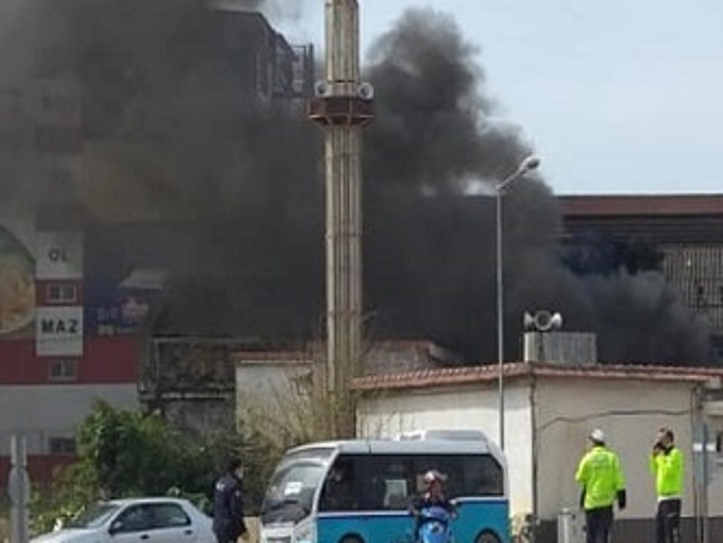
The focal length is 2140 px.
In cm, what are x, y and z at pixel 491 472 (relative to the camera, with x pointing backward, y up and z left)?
(-3280, -306, -198)

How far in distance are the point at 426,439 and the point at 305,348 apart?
98.8ft

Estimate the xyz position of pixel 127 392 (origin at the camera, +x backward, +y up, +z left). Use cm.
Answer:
(-6830, -386, 750)

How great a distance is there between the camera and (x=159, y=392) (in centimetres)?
6729

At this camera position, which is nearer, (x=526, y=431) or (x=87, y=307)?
(x=526, y=431)

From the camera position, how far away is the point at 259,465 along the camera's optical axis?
48.8 meters

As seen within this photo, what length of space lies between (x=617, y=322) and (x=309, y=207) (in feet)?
35.2

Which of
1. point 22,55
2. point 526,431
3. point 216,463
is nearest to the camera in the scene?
point 526,431

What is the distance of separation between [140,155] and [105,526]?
129 feet

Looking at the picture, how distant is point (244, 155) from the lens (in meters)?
68.7

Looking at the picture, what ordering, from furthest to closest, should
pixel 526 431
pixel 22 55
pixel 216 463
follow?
pixel 22 55 → pixel 216 463 → pixel 526 431

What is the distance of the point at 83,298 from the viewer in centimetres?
6888

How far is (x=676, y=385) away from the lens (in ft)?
127

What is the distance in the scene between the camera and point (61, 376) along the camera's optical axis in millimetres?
68760

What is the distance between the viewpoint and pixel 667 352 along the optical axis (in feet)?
231

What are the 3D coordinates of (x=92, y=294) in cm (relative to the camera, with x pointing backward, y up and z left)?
(-6901, -74, 871)

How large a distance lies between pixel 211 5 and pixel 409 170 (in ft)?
29.3

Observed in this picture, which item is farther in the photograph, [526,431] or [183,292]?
[183,292]

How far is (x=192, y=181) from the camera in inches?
2659

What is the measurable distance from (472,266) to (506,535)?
34554 mm

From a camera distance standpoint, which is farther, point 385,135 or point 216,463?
point 385,135

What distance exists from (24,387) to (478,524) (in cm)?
3847

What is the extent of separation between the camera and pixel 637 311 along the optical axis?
230 feet
